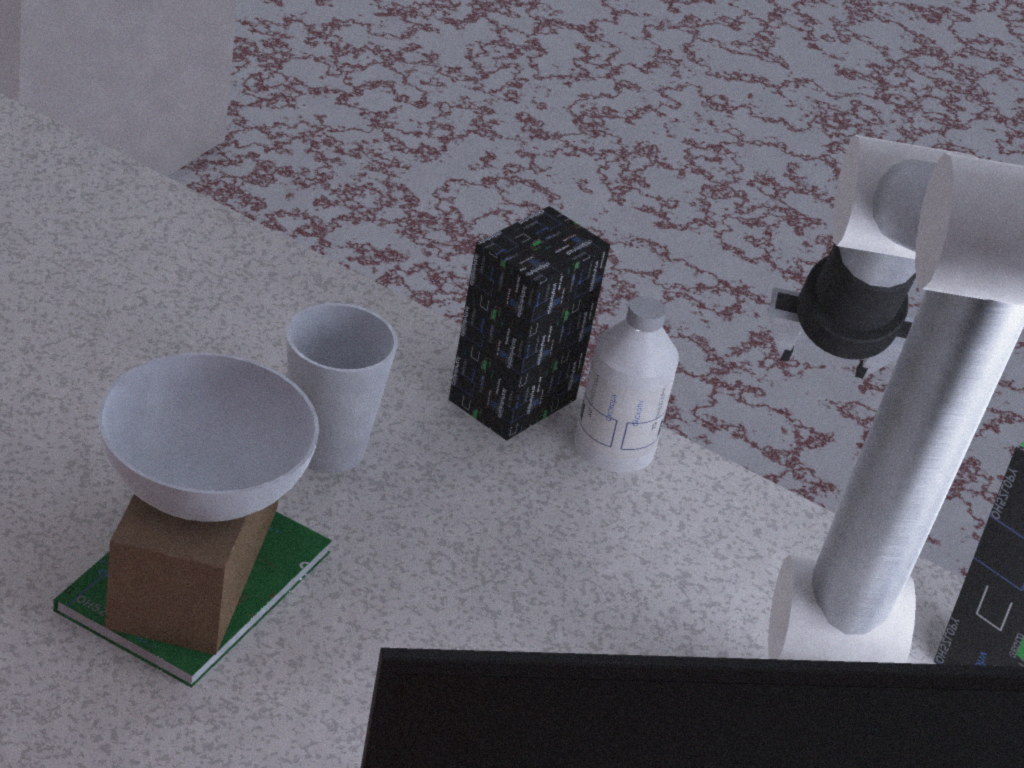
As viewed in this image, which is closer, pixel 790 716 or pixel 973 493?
pixel 790 716

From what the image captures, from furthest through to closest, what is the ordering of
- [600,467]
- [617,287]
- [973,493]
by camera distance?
[617,287], [973,493], [600,467]

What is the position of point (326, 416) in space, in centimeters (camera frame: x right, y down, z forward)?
(-14.4, 2.5, 174.7)

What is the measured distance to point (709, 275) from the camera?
361.5cm

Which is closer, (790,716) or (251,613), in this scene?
(790,716)

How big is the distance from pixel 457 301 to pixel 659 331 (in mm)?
1674

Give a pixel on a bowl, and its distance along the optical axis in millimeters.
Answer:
(207, 434), 1641 millimeters

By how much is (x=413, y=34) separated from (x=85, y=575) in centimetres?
255.4

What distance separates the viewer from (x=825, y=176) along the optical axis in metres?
3.908

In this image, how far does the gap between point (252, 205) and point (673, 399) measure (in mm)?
756

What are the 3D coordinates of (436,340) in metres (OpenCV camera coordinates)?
(-0.066, -0.038, 1.950)

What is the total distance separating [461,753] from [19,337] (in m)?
0.938

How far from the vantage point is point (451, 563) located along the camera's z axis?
173.1 cm

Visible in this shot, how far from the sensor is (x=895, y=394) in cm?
137.5

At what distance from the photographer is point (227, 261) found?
199.3 centimetres

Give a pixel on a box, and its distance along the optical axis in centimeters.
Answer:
(527, 321), 178.3 centimeters

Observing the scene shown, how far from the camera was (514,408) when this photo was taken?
1837mm

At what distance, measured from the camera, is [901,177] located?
148.2 centimetres

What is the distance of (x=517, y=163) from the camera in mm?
3787
